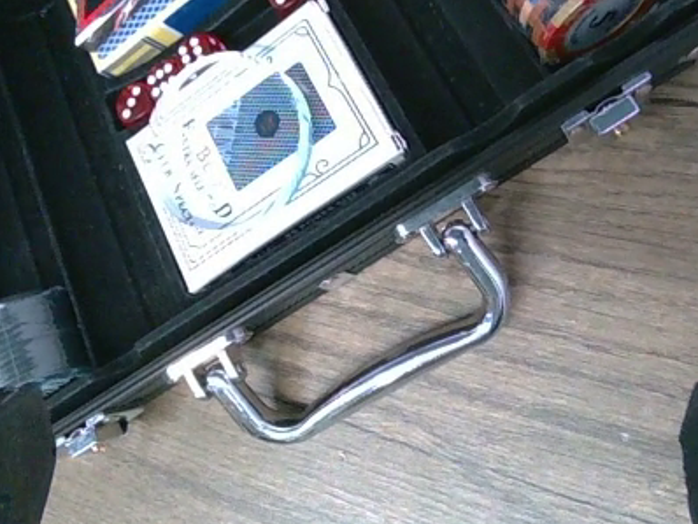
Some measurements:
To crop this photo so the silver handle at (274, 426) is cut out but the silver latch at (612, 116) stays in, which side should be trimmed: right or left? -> Left
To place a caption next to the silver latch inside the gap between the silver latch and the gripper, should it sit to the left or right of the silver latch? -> Left
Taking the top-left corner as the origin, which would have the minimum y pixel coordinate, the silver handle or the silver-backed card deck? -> The silver-backed card deck
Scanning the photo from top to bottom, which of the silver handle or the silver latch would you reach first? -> The silver latch
